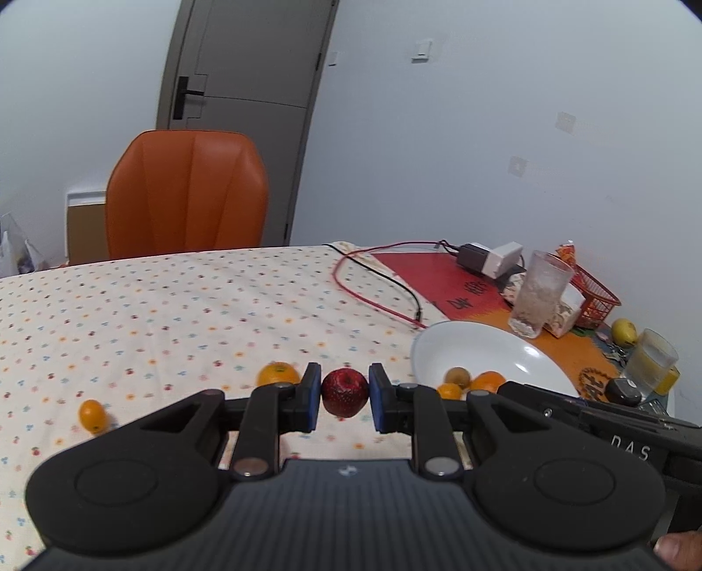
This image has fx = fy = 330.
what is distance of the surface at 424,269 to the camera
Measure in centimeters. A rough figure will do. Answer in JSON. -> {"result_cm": 62}
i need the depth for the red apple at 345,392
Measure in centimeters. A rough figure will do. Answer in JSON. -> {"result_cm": 13}
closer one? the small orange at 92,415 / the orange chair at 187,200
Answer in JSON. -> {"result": "small orange"}
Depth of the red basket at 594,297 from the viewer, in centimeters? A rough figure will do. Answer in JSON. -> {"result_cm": 50}
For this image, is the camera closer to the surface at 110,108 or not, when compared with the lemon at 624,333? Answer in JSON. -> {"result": false}
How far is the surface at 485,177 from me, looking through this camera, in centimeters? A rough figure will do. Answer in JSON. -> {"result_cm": 90}
